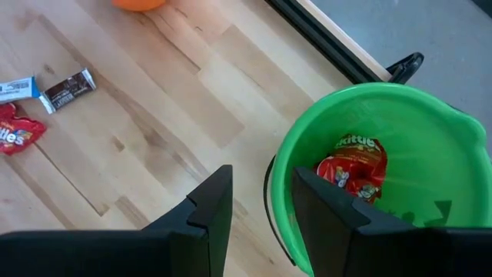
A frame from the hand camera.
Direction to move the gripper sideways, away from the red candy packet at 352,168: left.
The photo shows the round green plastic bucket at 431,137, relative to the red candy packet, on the right.
